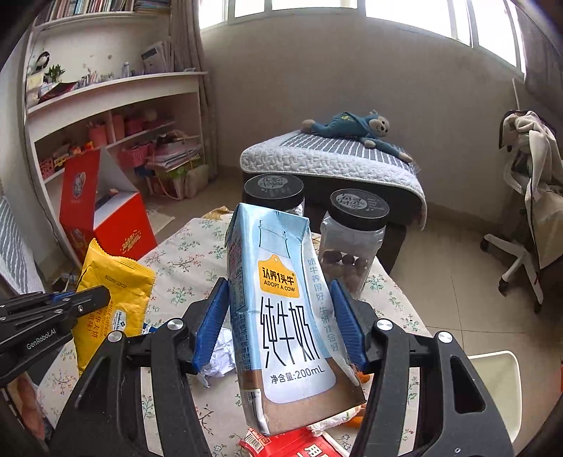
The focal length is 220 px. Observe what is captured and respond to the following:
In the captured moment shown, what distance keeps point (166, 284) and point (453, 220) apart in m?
1.41

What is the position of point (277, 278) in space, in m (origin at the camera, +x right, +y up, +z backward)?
(-0.002, -0.023, -0.101)

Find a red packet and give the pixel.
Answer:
[288, 444]

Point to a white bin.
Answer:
[499,382]

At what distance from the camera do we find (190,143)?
113.7 centimetres

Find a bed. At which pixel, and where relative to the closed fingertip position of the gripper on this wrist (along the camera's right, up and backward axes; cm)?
(330, 162), offset (13.3, 22.5, -44.7)

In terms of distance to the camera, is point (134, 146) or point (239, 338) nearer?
point (239, 338)

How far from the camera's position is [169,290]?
0.36 m

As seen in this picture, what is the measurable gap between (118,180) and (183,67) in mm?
846

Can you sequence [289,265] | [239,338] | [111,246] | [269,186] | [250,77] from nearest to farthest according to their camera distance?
1. [239,338]
2. [289,265]
3. [269,186]
4. [111,246]
5. [250,77]

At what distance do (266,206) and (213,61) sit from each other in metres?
1.28

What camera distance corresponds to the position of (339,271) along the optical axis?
0.34 metres

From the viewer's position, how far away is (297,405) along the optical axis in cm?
6.2

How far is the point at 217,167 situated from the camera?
55.11 inches

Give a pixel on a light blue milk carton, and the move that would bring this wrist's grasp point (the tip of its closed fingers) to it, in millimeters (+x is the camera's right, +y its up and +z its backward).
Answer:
(282, 317), offset (-1, -1, 40)

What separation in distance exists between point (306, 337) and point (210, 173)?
140.9 cm

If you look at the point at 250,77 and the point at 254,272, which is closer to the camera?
the point at 254,272

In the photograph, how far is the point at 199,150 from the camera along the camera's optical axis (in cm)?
119.6

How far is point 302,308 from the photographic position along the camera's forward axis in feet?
0.32

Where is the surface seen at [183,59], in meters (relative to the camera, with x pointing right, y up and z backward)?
(-0.590, 1.021, -0.894)

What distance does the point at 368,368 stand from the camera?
0.199 ft
